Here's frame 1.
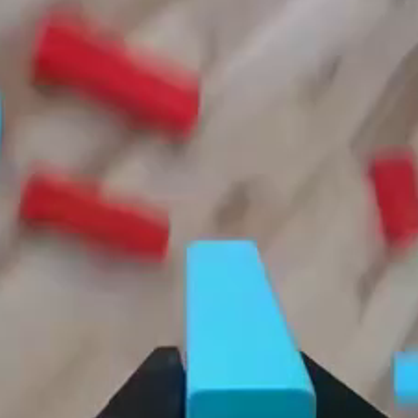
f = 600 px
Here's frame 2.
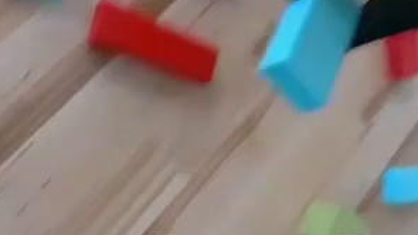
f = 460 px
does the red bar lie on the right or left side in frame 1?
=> left
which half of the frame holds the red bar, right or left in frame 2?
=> right
